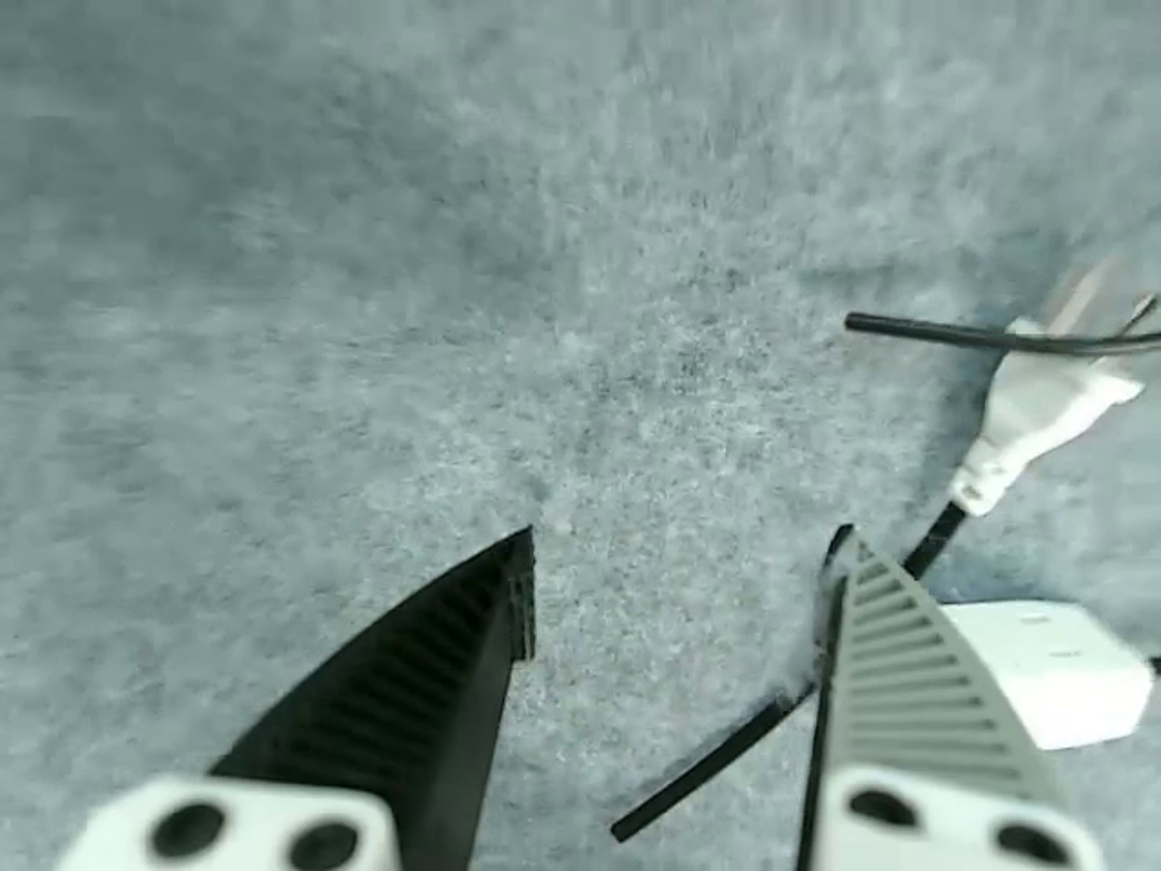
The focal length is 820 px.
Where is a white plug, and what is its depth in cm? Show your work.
Pixel: (1045, 398)
Endpoints: (996, 376), (1053, 449)
Apparent size = √((1053 − 996)² + (449 − 376)²) = 93 px
True size ≈ 1.8 cm
Distance from the camera = focal length × true size ÷ apparent size = 820 × 1.8 ÷ 93 = 15.9 cm
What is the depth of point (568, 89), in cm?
14.9
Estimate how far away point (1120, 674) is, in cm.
17.5
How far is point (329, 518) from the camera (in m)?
0.190
